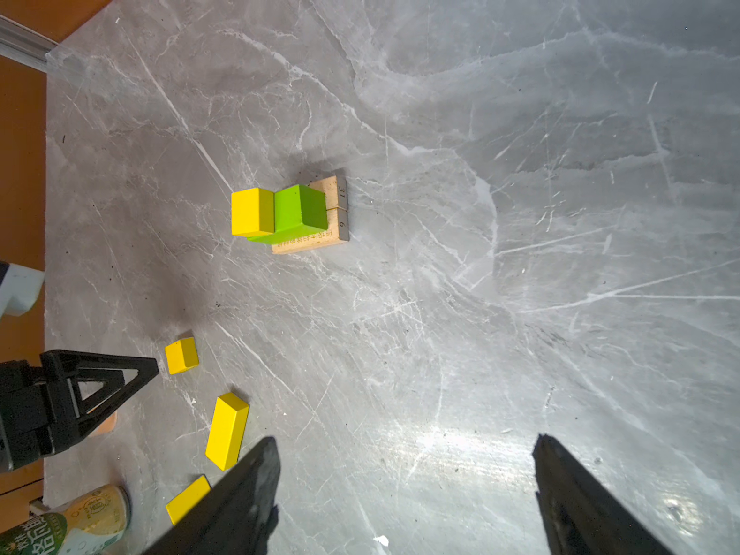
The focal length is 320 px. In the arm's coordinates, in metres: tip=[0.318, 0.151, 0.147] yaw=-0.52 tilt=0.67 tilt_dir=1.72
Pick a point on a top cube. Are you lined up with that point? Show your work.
Top cube: at (252, 212)
Spot straight below the gripper: (491, 360)
Offset right in the picture ~ -0.158 m
Offset up in the picture ~ 0.099 m
Picture right, in the arm's axes = (cos(yaw), sin(yaw)) = (cos(-0.52), sin(-0.52)) = (0.868, -0.497)
Picture up, in the arm's axes = (-sin(yaw), cos(yaw)) = (0.497, 0.868)
Move = offset right * picture right + offset up * picture up = -0.158 * (0.868, -0.497) + 0.099 * (0.497, 0.868) = (-0.088, 0.164) m
New position = tip + move = (0.318, 0.151) + (-0.088, 0.164) = (0.230, 0.315) m
Length of the move = sqrt((-0.088)**2 + 0.164**2) = 0.186 m
Lined up (within 0.02 m)? 0.186 >= 0.02, so no
